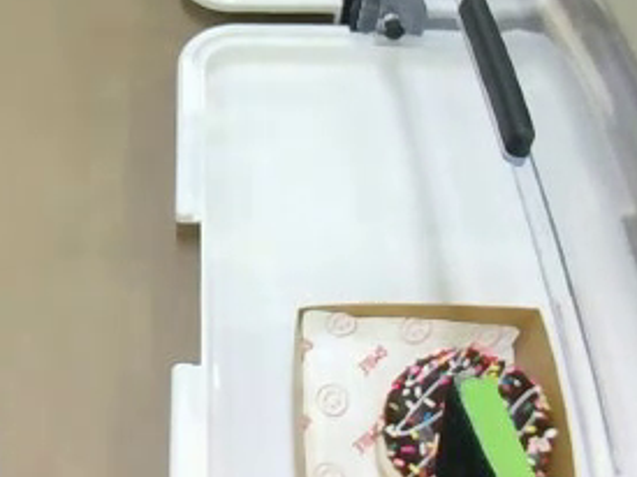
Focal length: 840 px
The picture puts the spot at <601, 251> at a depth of 516 mm.
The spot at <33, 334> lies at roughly 471 mm from the camera.
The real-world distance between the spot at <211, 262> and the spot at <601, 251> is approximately 244 mm.
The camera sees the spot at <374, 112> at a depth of 598 mm.
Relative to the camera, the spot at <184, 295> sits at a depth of 499 mm.
